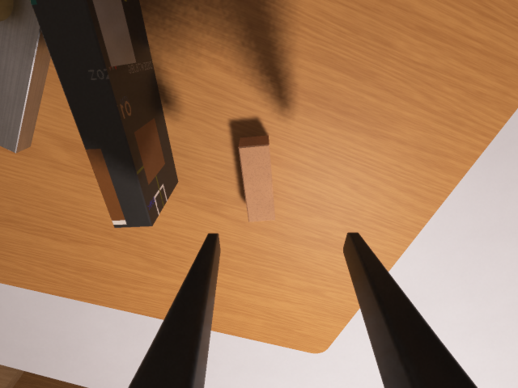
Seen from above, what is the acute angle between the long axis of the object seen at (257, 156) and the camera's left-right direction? 85 deg
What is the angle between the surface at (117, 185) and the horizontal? 0 deg
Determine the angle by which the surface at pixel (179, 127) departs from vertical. 90 deg
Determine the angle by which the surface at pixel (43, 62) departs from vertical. 0 deg
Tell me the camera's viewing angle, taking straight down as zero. 29 deg
